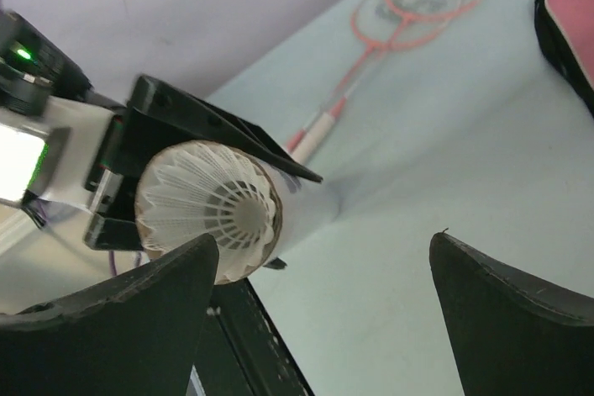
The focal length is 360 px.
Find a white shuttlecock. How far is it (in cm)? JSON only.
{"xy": [205, 189], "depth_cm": 17.8}
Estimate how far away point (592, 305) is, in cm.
7.3
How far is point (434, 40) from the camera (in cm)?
64.4
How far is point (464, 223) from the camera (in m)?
0.49
